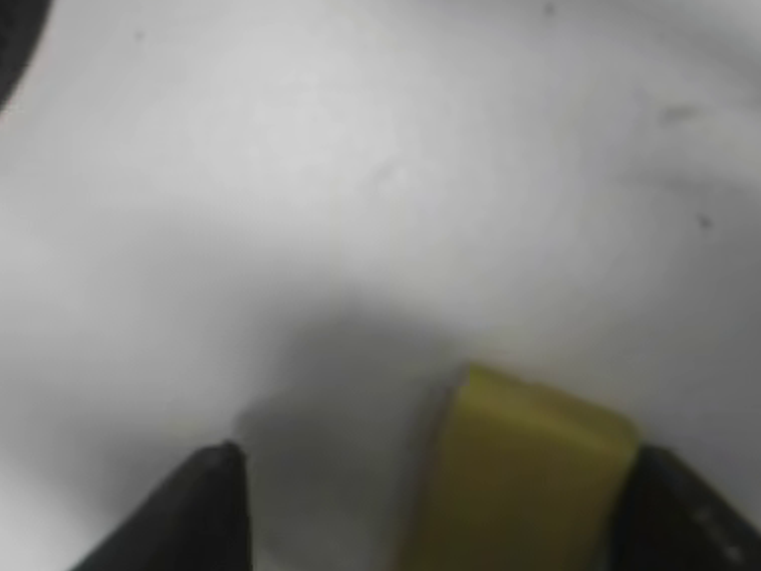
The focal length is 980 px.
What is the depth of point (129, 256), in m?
0.128
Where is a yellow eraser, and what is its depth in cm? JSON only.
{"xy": [506, 541], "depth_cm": 11.8}
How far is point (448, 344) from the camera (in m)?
0.125
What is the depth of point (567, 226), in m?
0.120
